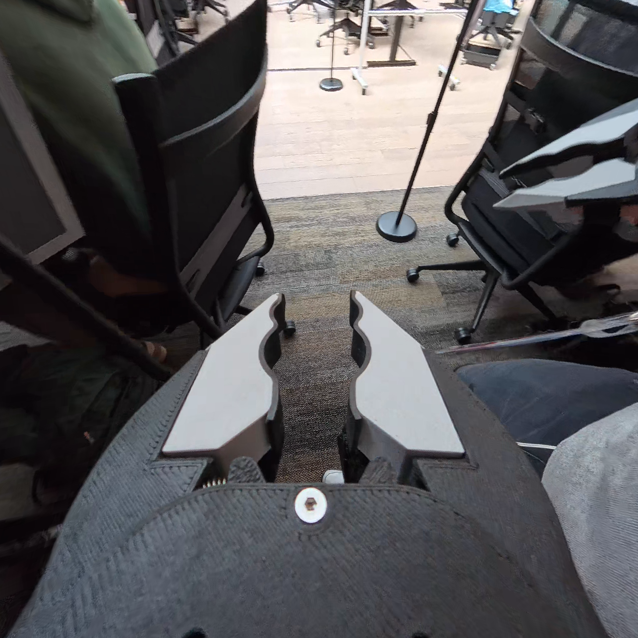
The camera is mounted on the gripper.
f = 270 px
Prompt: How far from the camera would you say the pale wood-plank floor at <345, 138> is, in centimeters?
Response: Somewhere near 212 centimeters.

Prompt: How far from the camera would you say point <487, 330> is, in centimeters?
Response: Somewhere near 127 centimeters.

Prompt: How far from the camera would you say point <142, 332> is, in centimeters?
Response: Somewhere near 76 centimeters.

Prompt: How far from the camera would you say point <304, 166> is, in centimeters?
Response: Somewhere near 191 centimeters.

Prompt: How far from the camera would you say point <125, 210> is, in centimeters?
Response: Somewhere near 48 centimeters.

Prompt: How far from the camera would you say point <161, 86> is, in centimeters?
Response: Somewhere near 31 centimeters.

